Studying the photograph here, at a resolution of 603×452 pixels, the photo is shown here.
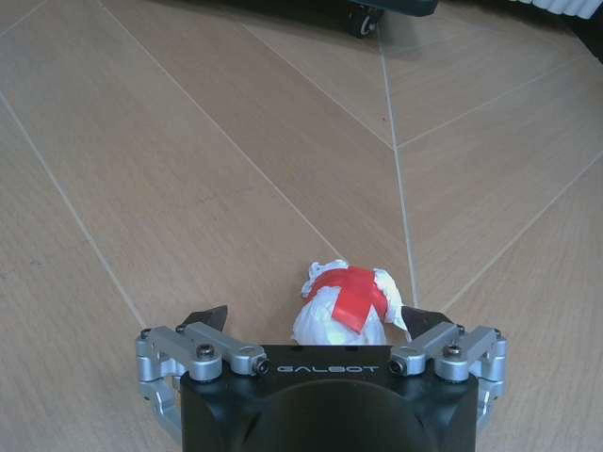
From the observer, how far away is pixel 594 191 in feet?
1.345

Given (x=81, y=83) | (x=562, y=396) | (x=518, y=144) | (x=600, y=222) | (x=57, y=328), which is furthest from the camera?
(x=518, y=144)

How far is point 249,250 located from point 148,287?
0.072 metres

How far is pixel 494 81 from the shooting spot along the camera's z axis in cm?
52.9

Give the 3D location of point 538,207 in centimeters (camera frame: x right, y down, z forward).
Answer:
(24.4, -2.2, 36.8)

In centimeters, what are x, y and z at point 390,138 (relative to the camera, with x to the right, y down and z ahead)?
(9.9, -9.4, 38.5)

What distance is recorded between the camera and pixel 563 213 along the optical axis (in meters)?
0.371

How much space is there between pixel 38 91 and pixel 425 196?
356 mm

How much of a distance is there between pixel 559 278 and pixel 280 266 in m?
0.242

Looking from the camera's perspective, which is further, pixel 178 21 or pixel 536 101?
pixel 536 101

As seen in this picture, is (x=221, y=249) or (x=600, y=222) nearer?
(x=221, y=249)

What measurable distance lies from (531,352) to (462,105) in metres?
0.320

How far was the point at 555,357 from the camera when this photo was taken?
262 mm

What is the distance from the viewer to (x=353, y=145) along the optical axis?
36.4 cm

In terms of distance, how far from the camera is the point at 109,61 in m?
0.366

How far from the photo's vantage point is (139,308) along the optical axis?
0.223 meters

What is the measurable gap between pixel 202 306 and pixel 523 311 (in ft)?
0.787

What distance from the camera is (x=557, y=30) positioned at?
0.726 meters

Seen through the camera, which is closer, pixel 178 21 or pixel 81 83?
pixel 81 83

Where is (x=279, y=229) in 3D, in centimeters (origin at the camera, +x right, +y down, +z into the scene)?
(-1.3, 0.0, 28.2)

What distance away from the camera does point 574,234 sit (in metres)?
0.353

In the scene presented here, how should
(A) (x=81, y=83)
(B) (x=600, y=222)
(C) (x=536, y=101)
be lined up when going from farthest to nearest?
(C) (x=536, y=101) → (B) (x=600, y=222) → (A) (x=81, y=83)

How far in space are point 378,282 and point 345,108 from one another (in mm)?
246
